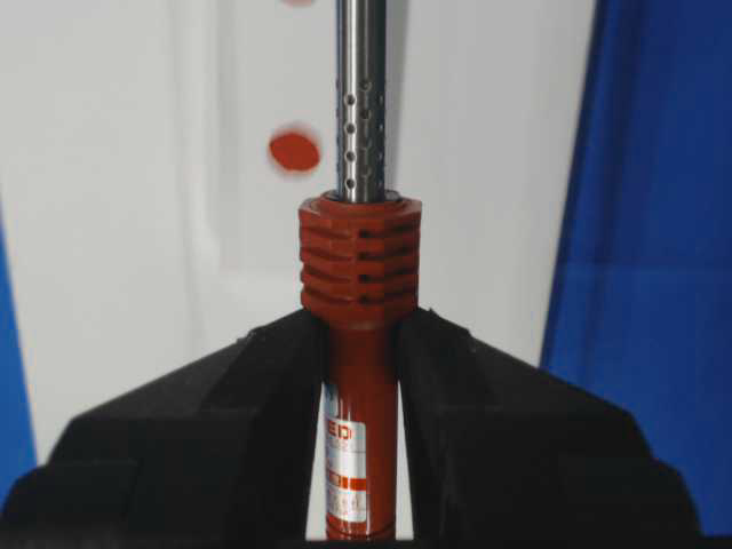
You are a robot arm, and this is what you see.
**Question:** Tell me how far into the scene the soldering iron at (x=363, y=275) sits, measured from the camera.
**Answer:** Around 5.6 in.

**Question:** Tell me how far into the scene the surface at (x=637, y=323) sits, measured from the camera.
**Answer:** Around 13.4 in.

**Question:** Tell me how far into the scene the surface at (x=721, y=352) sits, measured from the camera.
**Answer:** Around 13.9 in.

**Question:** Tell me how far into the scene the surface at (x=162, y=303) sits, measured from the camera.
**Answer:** Around 12.2 in.

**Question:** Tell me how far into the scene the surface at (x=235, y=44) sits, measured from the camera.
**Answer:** Around 10.3 in.

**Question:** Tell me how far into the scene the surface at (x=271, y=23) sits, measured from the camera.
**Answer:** Around 10.2 in.

